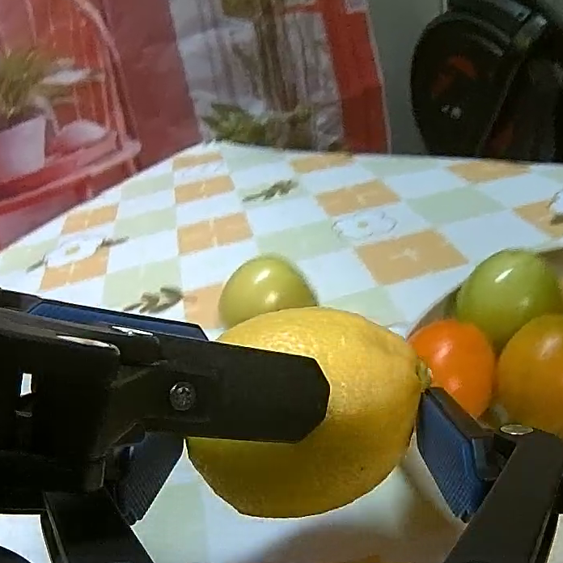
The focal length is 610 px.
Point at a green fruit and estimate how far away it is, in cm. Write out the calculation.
Location: (267, 284)
Endpoints: (220, 297), (303, 276)
Span in the image = √((303 − 220)² + (297 − 276)²) = 86 px
Real span ≈ 4.0 cm
Depth = focal length × real span / span in the image = 610 × 4.0 / 86 = 28.4 cm
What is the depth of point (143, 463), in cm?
10.8
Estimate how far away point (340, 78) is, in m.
1.121
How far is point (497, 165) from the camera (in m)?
0.465
